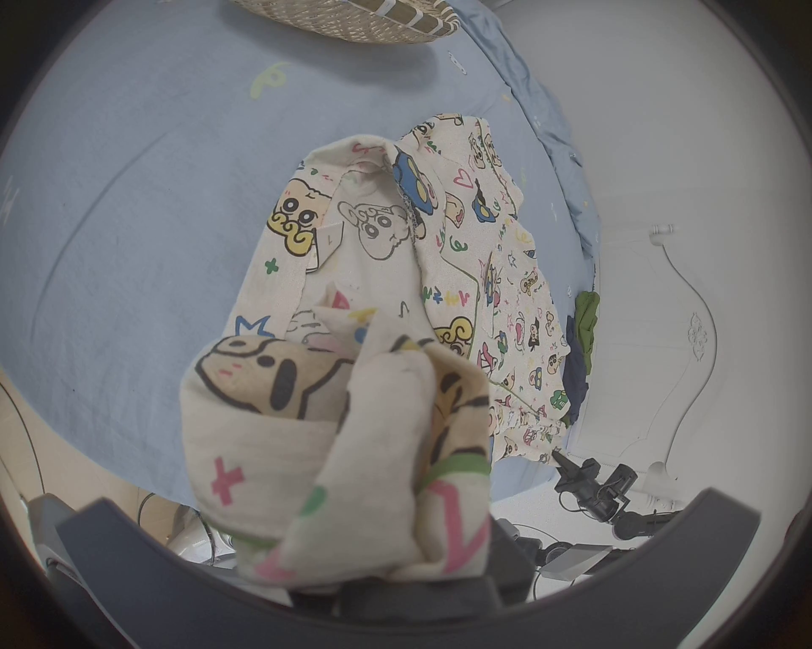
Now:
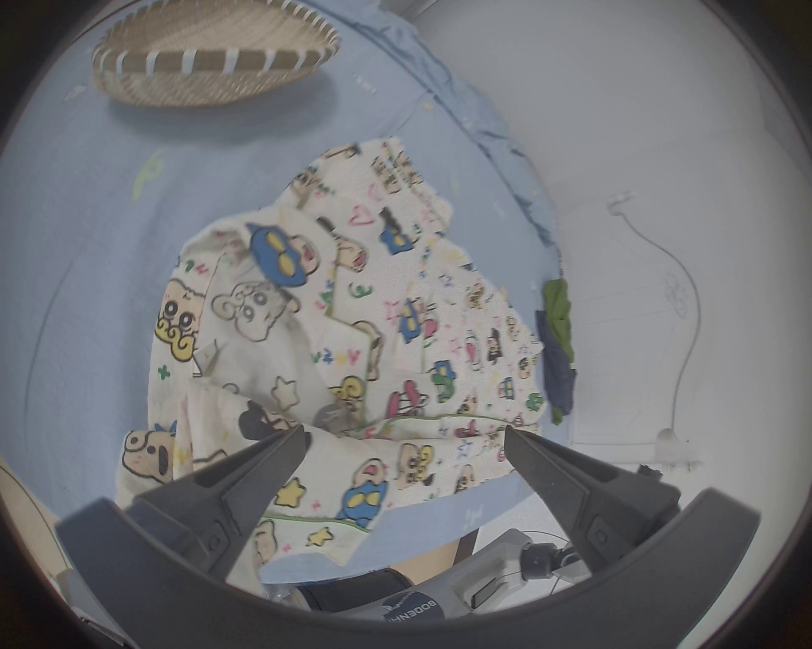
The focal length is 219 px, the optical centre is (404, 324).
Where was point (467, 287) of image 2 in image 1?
[526, 272]
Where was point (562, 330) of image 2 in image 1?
[586, 341]
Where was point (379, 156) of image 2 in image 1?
[472, 132]
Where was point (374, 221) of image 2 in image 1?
[473, 187]
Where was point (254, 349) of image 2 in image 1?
[372, 266]
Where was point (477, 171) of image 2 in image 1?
[540, 170]
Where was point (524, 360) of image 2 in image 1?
[554, 357]
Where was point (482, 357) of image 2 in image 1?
[525, 341]
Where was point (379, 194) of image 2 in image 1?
[472, 165]
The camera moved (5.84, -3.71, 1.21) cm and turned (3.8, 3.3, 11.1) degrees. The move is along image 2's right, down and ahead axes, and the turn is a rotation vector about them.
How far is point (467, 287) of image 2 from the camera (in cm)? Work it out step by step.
Match in image 1: (526, 272)
Lens distortion: too large to triangulate
Depth by eye ~ 29.7 cm
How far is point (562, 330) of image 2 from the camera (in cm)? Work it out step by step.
Match in image 1: (586, 341)
Lens distortion: too large to triangulate
Depth by eye ~ 60.9 cm
